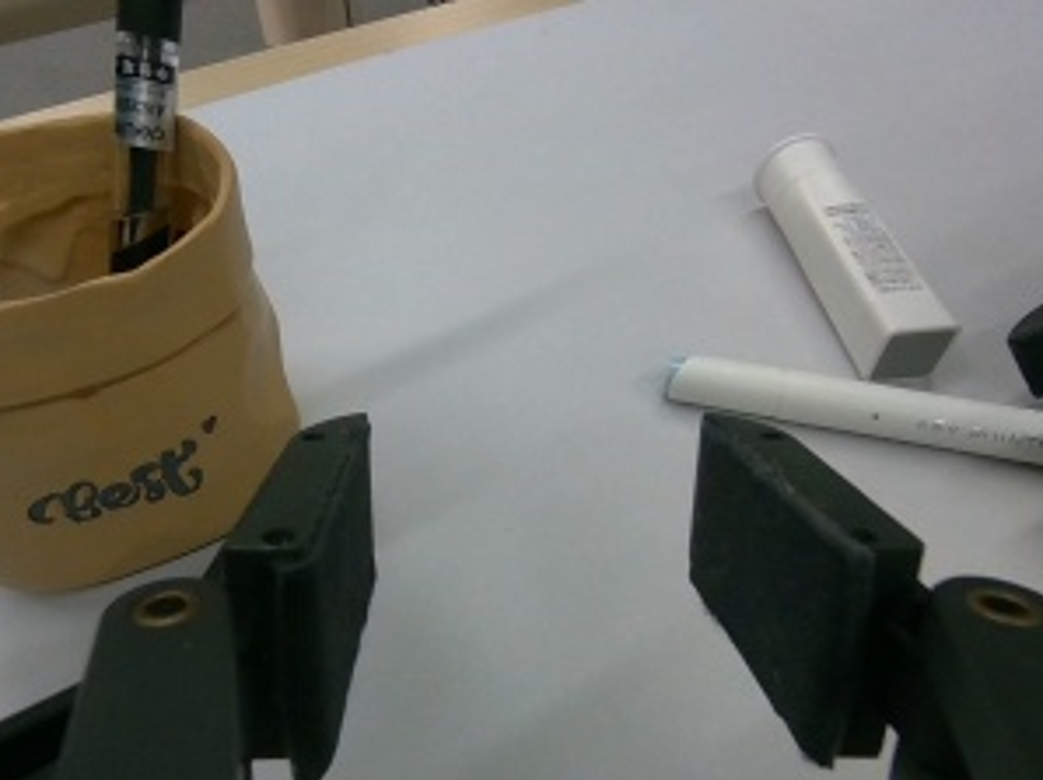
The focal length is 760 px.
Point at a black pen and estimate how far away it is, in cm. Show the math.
Location: (145, 236)
Edge pixels: (118, 135), (174, 136)
Span in the image = √((174 - 118)² + (136 - 135)²) = 56 px
Real span ≈ 1.1 cm
Distance from the camera = focal length × real span / span in the image = 760 × 1.1 / 56 = 14.9 cm
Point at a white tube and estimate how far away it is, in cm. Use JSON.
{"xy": [852, 407], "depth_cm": 18.8}
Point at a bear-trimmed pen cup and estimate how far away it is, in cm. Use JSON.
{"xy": [89, 407], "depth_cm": 13.5}
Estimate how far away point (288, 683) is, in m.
0.074
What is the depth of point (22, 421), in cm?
13.2
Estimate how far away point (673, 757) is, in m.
0.143
